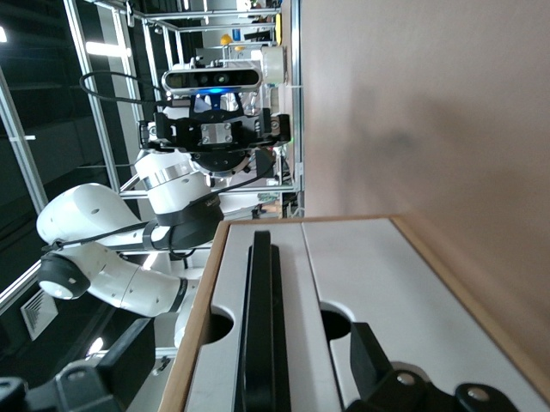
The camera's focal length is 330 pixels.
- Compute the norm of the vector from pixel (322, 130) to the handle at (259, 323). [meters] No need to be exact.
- About 0.77 m
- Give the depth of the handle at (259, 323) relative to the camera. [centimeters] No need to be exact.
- About 18 cm
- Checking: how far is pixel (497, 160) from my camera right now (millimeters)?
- About 209 mm
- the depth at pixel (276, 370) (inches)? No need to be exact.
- About 7 in
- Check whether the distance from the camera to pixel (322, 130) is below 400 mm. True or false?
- False
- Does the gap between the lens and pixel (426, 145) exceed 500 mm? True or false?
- False
